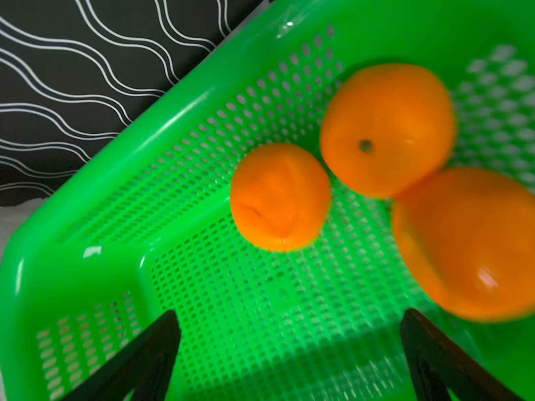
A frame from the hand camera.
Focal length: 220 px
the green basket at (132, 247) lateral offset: 0.160 m to the left
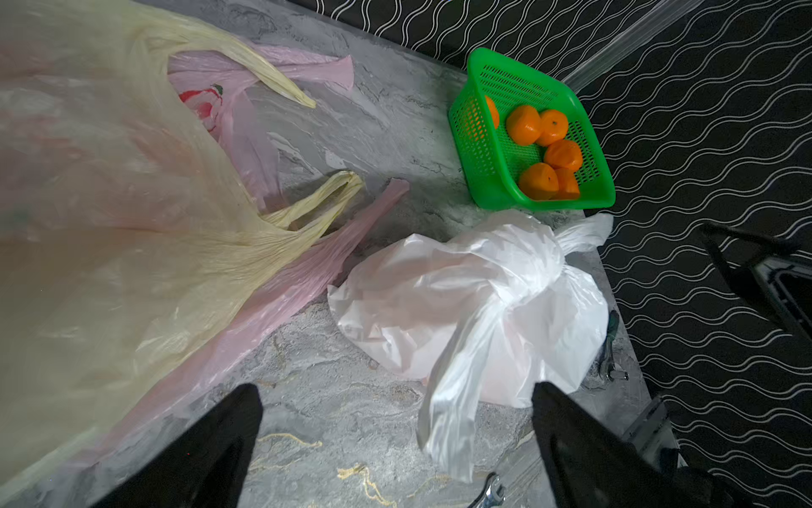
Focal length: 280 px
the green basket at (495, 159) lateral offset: 0.137 m to the right
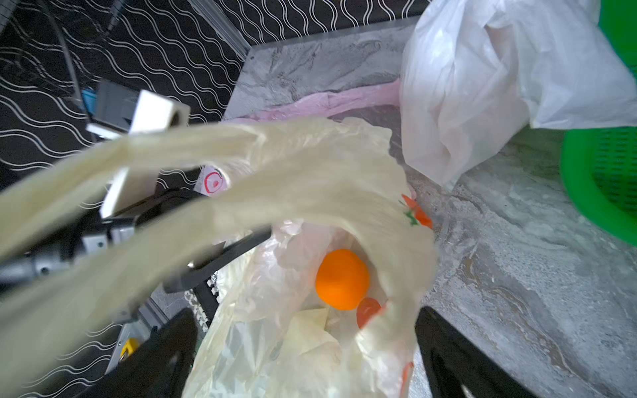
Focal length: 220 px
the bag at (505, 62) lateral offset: 0.179 m to the right
